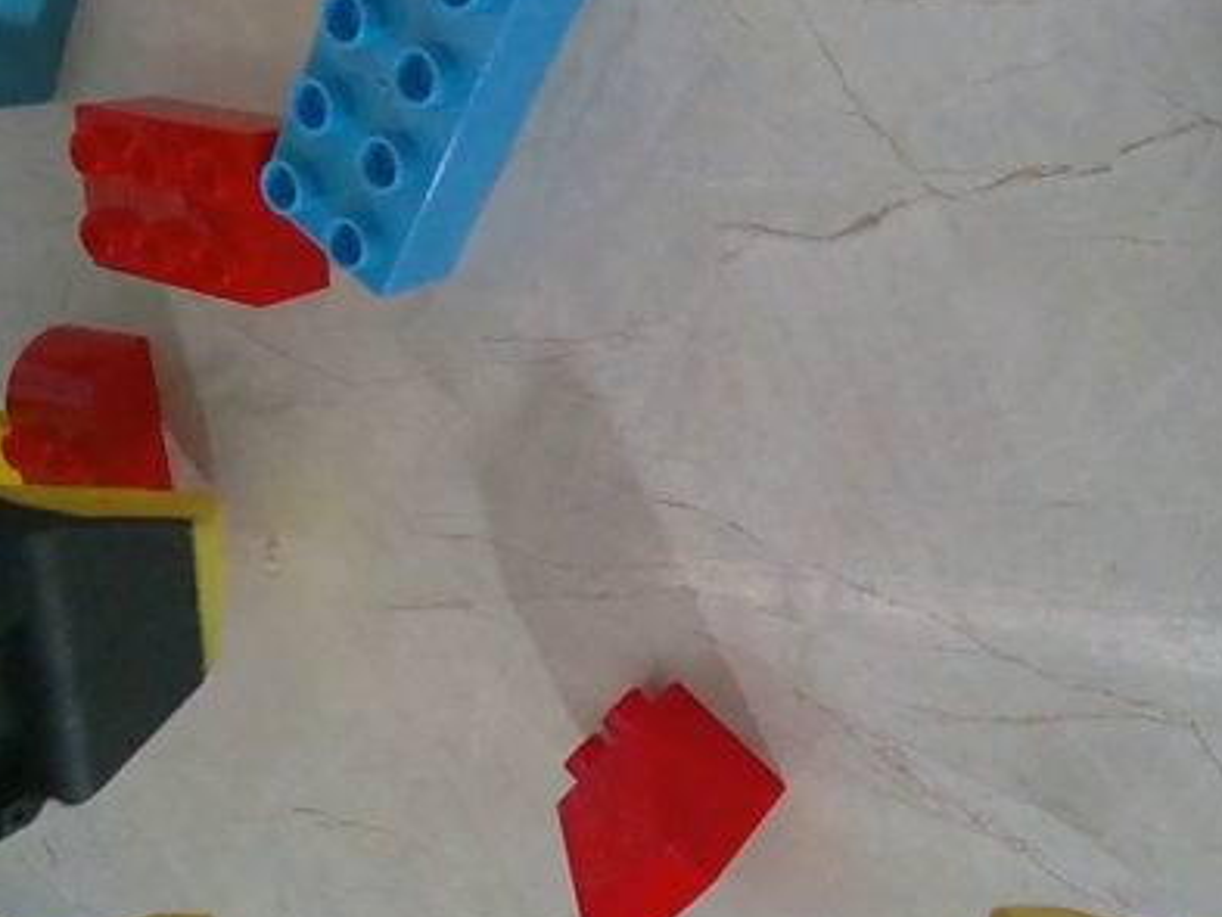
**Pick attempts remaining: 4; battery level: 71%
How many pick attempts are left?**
There are 4 pick attempts remaining.

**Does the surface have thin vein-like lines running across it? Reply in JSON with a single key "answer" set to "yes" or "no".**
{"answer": "yes"}

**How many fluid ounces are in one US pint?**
16 fluid ounces

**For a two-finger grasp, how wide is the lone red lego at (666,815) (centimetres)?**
4 cm

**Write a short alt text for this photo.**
Colourful toy building bricks scattered on a pale, veined surface.

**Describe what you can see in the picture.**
Several red and blue studded toy bricks lie on a light marble-look surface, with a black and yellow object at the left edge.

